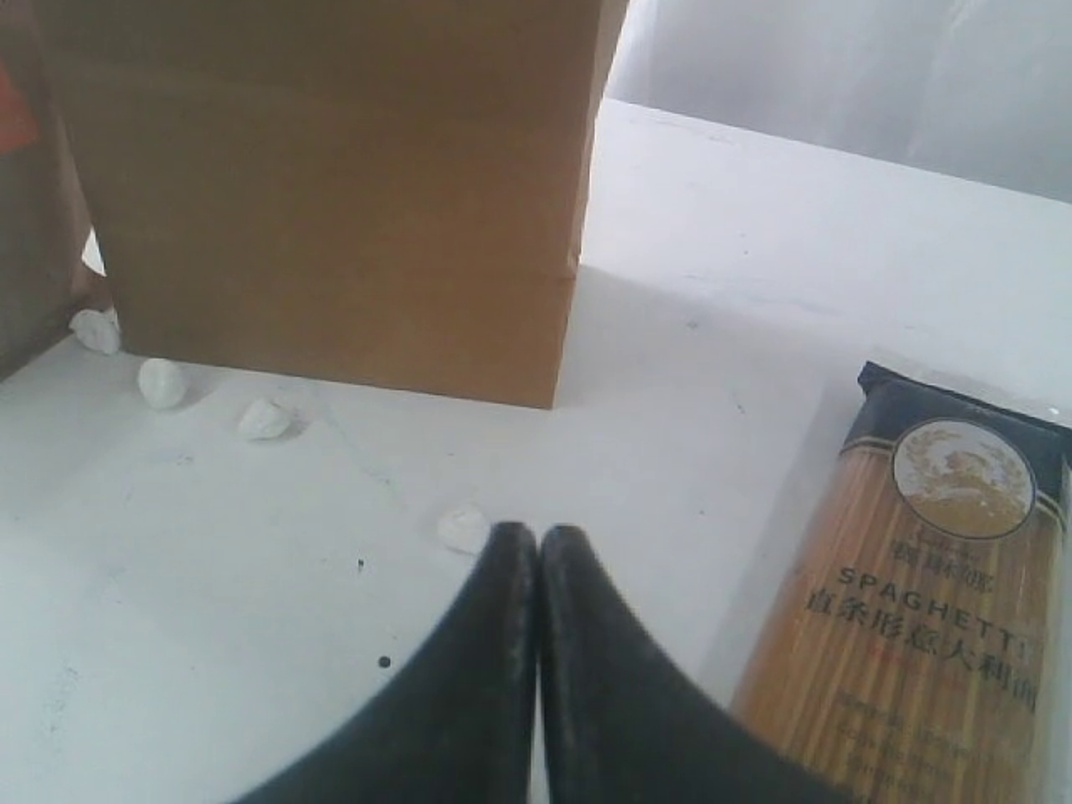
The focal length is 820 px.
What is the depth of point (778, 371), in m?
0.429
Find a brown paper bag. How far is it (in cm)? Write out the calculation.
Pixel: (337, 191)
Edge pixels: (91, 203), (582, 203)
Size in the image = 582 - 91 = 491 px
Actual size ~ 20.2 cm
Depth = focal length * actual size / size in the image = 820 * 20.2 / 491 = 33.7 cm
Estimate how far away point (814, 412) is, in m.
0.405
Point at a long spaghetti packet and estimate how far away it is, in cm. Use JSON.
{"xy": [898, 674], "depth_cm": 26.0}
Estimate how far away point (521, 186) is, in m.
0.315
